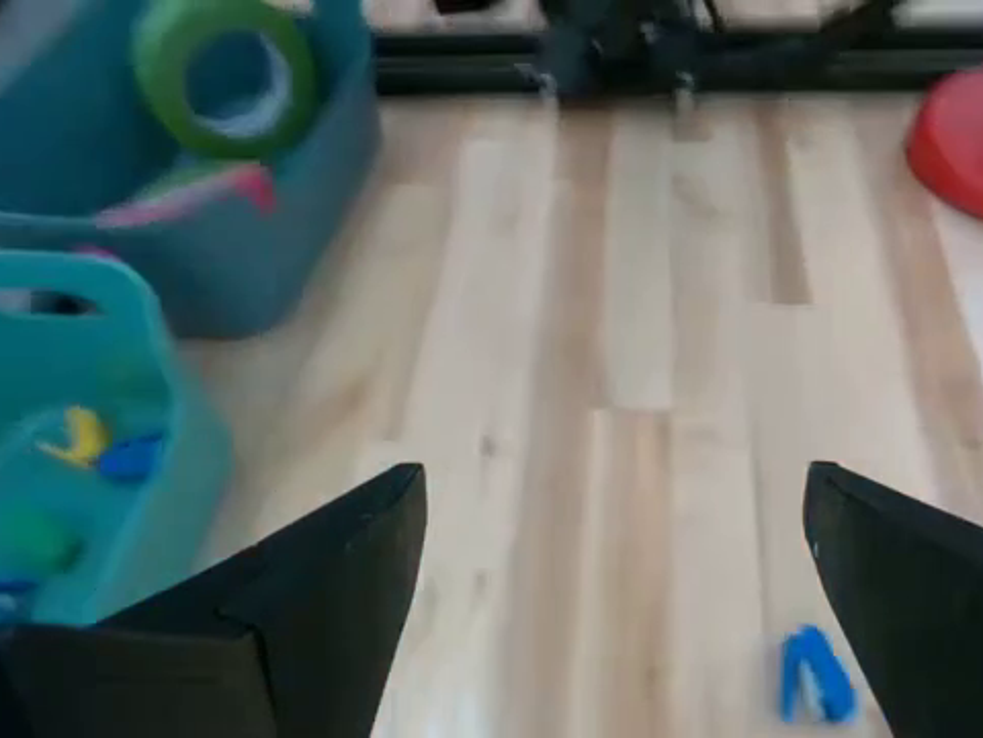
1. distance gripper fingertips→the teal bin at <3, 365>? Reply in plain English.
The teal bin at <3, 365> is located 41.4 centimetres from the end effector's fingertips.
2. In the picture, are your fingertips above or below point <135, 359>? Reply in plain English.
The fingertips appear below point <135, 359> in the picture.
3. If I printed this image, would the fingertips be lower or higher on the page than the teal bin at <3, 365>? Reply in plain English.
The fingertips are lower in the image.
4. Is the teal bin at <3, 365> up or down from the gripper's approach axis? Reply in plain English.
In the tool frame, pointing straight at the teal bin at <3, 365> requires the gripper to move down.
